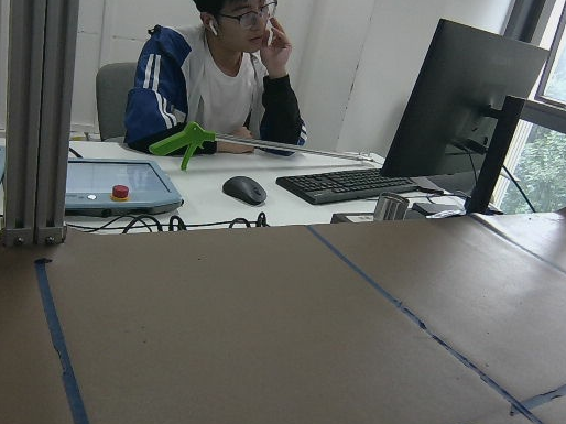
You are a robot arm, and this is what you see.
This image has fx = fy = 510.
the point at (325,175) depth from viewpoint: 1371 millimetres
the point at (498,333) range from camera: 653 millimetres
estimated depth of the point at (483,404): 516 millimetres
farther from lens, the point at (240,101) or the point at (62,156): the point at (240,101)
the point at (275,41) distance to camera: 1373 millimetres
the point at (490,50) camera distance: 1082 millimetres
point-to-point distance the point at (483,404)–the point at (62,156): 507 millimetres
distance from the point at (240,101) to the point at (498,333): 1034 millimetres
